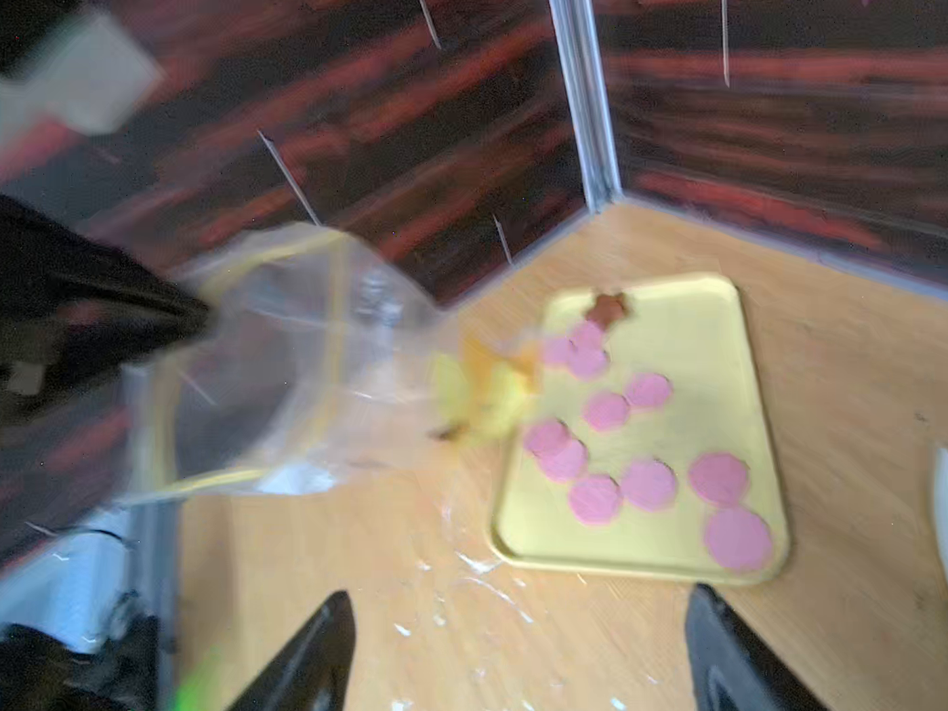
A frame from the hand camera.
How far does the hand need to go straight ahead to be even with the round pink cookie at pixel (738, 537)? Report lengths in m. 0.166 m
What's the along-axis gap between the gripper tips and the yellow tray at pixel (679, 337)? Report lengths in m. 0.357 m
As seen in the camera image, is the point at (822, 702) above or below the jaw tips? below
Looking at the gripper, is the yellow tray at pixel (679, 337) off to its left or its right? right
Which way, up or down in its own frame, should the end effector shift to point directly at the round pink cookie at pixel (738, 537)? down
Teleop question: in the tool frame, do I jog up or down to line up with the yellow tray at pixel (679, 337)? down
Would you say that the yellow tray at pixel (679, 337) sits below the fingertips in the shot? no
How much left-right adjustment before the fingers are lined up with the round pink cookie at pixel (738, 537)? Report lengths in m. right: 0.156 m
